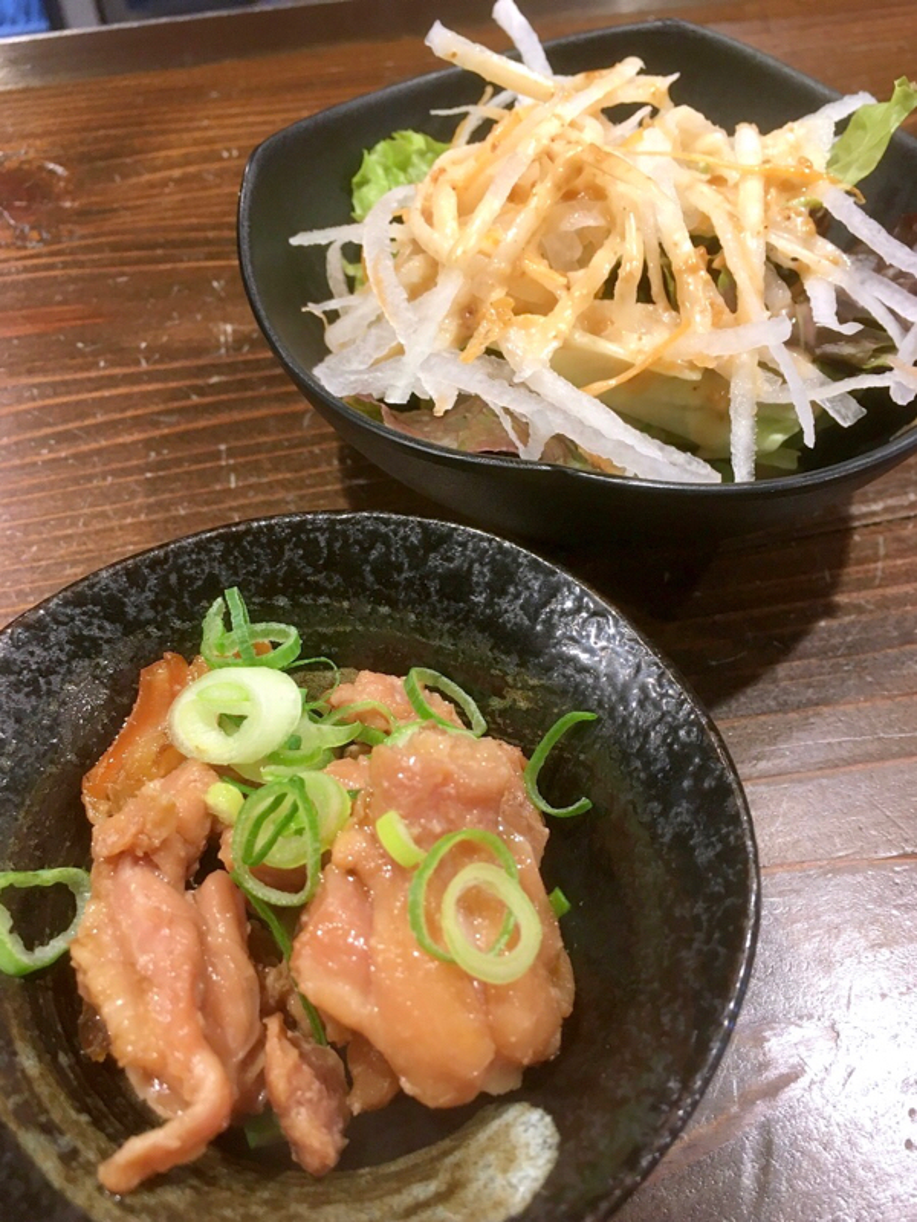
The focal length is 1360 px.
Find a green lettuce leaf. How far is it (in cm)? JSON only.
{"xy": [392, 167], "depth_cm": 34.3}
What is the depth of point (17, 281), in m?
0.375
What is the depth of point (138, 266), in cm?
37.9
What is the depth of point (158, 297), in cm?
37.1
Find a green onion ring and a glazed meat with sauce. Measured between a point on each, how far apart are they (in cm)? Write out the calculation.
Green onion ring: pixel (428, 872), depth ≈ 20.2 cm
Glazed meat with sauce: pixel (341, 952), depth ≈ 20.3 cm
Offset across the image ≈ 1.8 cm
Depth offset = 20.3 − 20.2 = 0.1 cm
Distance = √(offset across the image² + depth offset²) = √(1.8² + 0.1²) = 1.8 cm
